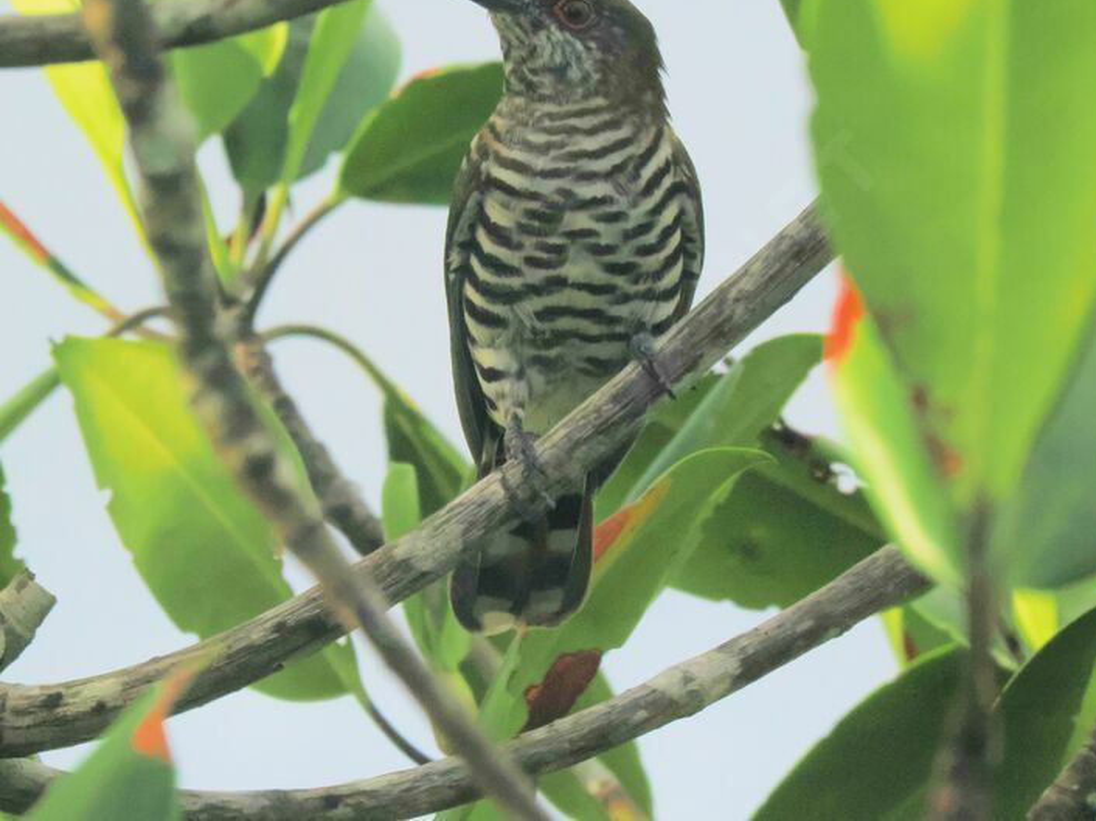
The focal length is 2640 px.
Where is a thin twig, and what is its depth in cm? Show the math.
Position in the image: (314, 455)
Edges: (242, 342), (373, 550)
Size in pixels = √((373 − 242)² + (550 − 342)²) = 246 px
Real size ≈ 5.6 cm
Distance = focal length × real size / size in pixels = 2640 × 5.6 / 246 = 60.1 cm
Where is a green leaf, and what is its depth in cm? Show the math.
Position in the image: (180, 500)
Edges: (84, 339), (301, 699)
Size in pixels = √((301 − 84)² + (699 − 339)²) = 420 px
Real size ≈ 8.2 cm
Distance = focal length × real size / size in pixels = 2640 × 8.2 / 420 = 51.5 cm
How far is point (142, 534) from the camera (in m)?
0.516
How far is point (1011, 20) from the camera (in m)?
0.329
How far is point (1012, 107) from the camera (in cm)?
33.0
